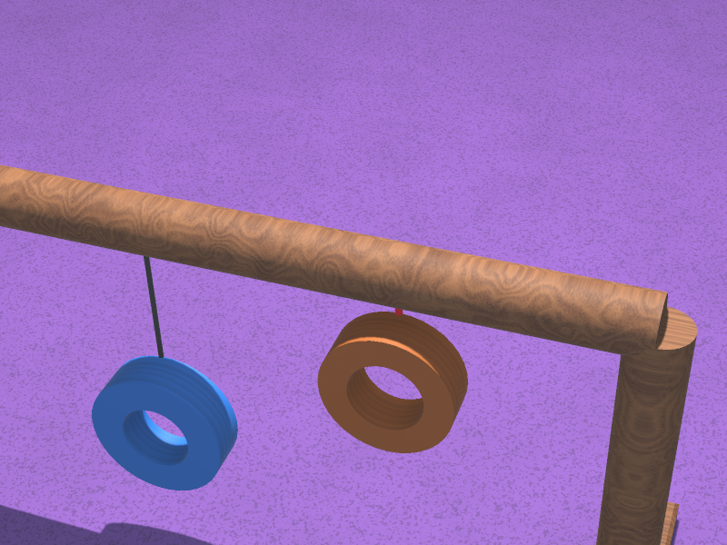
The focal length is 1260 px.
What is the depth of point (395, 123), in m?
0.926
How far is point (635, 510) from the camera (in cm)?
48.9
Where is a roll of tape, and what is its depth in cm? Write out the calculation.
Pixel: (405, 356)
Opposite edges: (332, 347), (455, 417)
Apparent size = √((455 - 332)² + (417 - 347)²) = 142 px
True size ≈ 5.4 cm
Distance from the camera = focal length · true size / apparent size = 1260 · 5.4 / 142 = 47.9 cm
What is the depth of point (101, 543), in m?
0.605
